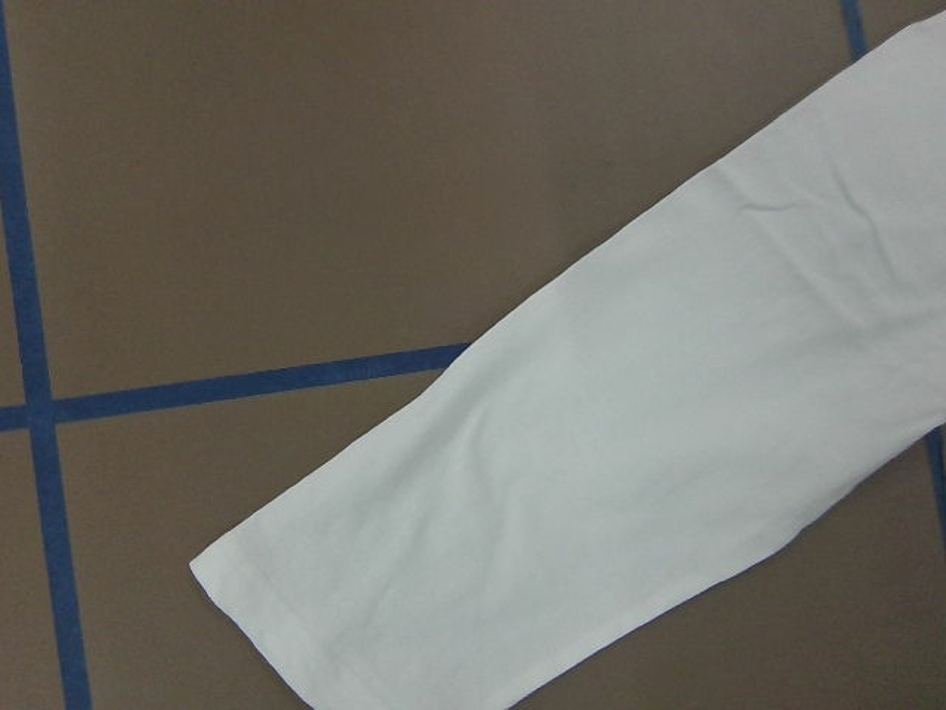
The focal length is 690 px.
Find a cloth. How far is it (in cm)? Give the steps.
Pixel: (648, 428)
Edges: (557, 279), (763, 557)
Apparent size = √((763 − 557)² + (557 − 279)²) = 346 px
Physical size ≈ 15.9 cm
Distance = focal length × physical size / apparent size = 690 × 15.9 / 346 = 31.7 cm
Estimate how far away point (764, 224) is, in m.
0.327
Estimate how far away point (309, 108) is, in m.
0.302
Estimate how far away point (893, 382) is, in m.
0.327
